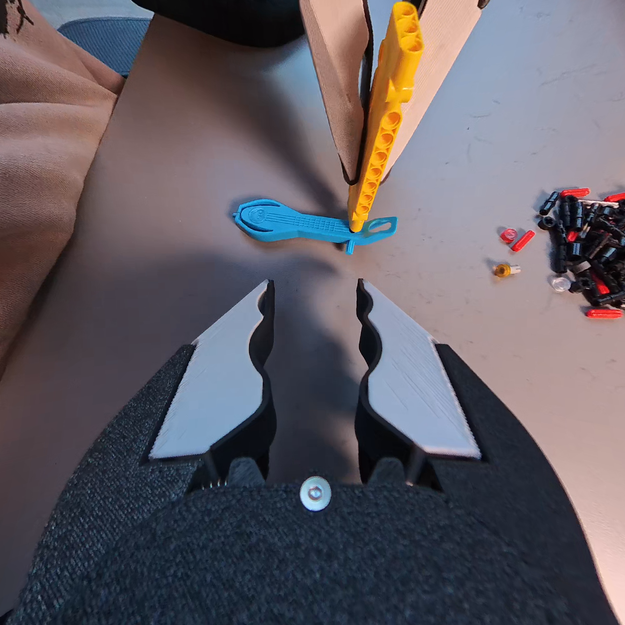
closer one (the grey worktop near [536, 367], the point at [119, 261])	The grey worktop near [536, 367].
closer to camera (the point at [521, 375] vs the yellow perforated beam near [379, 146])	The yellow perforated beam near [379, 146].
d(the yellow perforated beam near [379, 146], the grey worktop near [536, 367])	14 cm.
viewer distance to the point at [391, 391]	8 cm.
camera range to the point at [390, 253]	17 cm.
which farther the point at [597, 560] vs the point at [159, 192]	The point at [159, 192].
